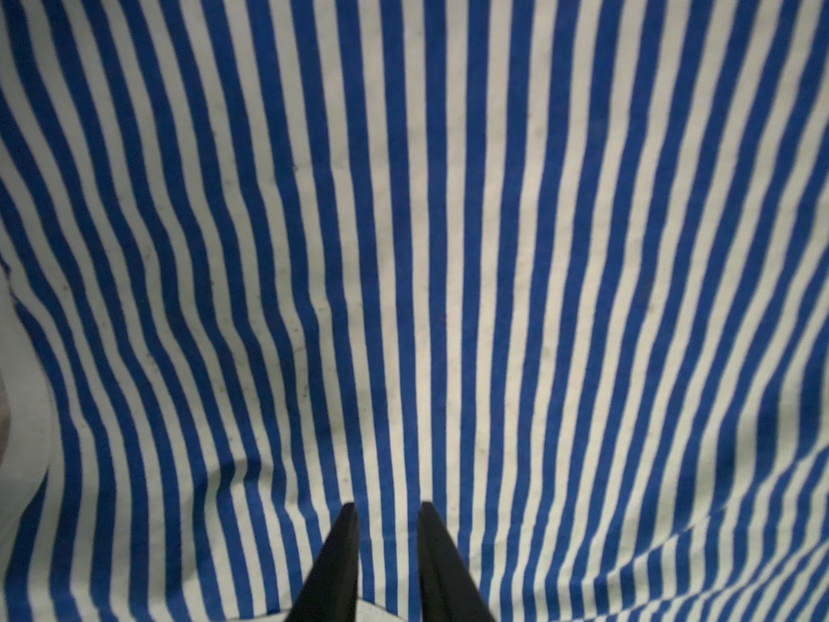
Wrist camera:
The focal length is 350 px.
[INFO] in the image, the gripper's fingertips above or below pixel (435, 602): above
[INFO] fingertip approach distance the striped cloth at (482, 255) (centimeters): 4
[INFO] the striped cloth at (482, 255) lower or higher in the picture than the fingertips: higher
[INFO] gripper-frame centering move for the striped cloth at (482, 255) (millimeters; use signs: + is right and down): [29, -57]
